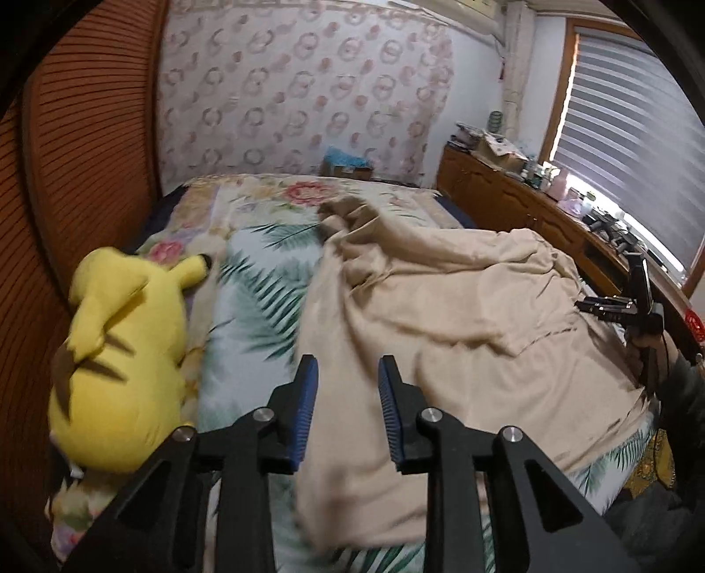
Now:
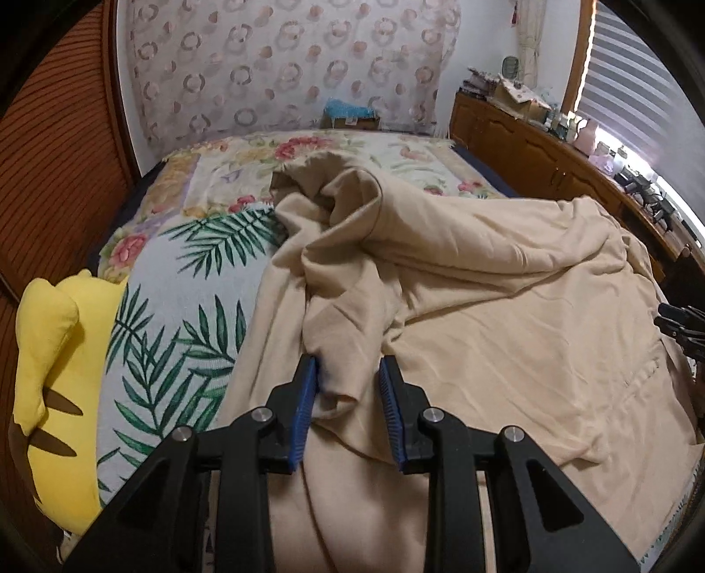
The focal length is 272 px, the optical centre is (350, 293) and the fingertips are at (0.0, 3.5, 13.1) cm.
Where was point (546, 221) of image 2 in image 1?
[480, 242]
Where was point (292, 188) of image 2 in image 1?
[331, 213]
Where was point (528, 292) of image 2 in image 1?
[456, 273]
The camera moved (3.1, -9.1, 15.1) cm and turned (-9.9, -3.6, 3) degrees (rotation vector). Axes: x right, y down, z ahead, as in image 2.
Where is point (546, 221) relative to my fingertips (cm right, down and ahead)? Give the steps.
In image 1: (480, 242)
Lens distortion: too large to triangulate
Estimated depth ~ 22.2 cm
Right of the camera ~ 20.4 cm
Down from the camera ~ -7.6 cm
Offset = (right, down, depth) - fingertips = (20.4, -7.6, 22.2) - (0.0, 3.5, 13.1) = (20.4, -11.1, 9.1) cm
Between the fingers? no
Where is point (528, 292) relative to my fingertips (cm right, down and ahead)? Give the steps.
In image 1: (456, 273)
Lens distortion: noticeable, but triangulation still works here
Corrected for the turn = (456, 273) rotated by (9.9, 3.6, -3) degrees = (477, 217)
Parallax in y = 217 - 292 = -75 px
Pixels from centre = 217 - 293 = -76 px
Depth = (focal length * move down - pixels from centre * move ahead) / parallax = (272 * (-9.1) - (-76) * 15.1) / (-75) = (-2475.2 - (-1147.6)) / (-75) = -1327.6 / (-75) = 17.7 cm
Right of the camera ~ 13.7 cm
Down from the camera ~ -0.1 cm
Offset = (right, down, depth) - fingertips = (13.7, -0.1, 17.7) - (0.0, 3.5, 13.1) = (13.7, -3.6, 4.6) cm
Between the fingers? no
